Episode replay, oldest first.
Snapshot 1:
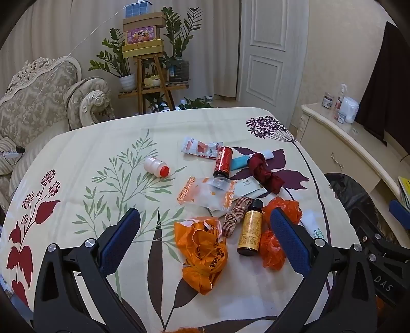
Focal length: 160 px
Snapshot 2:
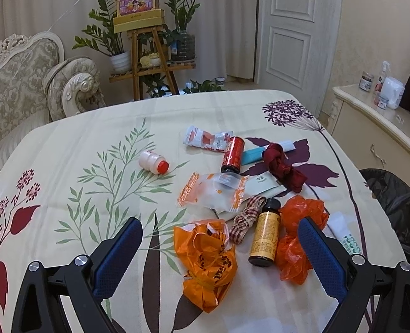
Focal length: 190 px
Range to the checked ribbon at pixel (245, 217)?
Around 7.2 in
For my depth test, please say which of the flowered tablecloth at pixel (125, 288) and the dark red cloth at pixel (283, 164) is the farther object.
The dark red cloth
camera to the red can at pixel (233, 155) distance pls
Around 9.4 in
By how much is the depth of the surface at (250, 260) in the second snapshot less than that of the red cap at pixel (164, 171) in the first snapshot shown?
3.1 in
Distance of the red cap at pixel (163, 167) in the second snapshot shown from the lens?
Around 9.6 in
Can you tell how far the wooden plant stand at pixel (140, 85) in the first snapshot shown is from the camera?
Around 39.7 in
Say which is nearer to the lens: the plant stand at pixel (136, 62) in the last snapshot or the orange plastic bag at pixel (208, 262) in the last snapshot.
The orange plastic bag
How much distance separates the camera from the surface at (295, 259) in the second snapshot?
Around 5.1 in
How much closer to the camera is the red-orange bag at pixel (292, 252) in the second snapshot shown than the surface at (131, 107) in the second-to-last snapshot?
51.9 in
